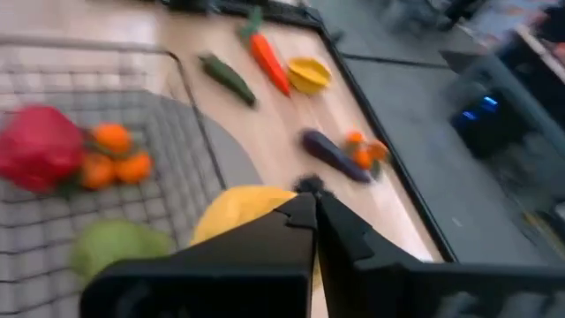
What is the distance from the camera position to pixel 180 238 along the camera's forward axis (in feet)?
1.190

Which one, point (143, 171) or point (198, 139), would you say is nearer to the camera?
point (143, 171)

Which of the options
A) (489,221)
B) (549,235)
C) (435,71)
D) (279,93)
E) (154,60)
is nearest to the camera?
(154,60)

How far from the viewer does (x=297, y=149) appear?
0.527 metres

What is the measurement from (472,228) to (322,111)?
2.175 metres

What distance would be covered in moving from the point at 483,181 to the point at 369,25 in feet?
6.814

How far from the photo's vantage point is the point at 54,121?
0.301 m

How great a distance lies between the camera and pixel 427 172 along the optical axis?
2.296 m

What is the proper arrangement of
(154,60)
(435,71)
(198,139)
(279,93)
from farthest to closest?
1. (435,71)
2. (279,93)
3. (154,60)
4. (198,139)

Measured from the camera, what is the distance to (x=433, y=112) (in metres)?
2.852

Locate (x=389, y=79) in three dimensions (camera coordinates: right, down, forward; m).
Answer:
(1.081, -0.803, 2.840)

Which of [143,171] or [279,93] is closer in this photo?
[143,171]

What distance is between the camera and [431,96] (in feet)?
9.938

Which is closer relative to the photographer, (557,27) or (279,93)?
(279,93)

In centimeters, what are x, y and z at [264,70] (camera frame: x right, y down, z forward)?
(-3.6, -18.7, 59.8)

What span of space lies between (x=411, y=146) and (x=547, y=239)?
151.1 cm

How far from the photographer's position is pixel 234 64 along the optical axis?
57.1 cm

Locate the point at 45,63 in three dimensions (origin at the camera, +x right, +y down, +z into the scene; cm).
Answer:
(-34.2, -14.0, 41.0)

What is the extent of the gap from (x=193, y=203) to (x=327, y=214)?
0.343 metres

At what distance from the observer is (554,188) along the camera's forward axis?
8.679 feet

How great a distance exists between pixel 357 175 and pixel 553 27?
3.407 meters

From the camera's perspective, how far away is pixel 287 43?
68.4 centimetres

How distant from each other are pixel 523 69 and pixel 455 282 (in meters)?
3.710
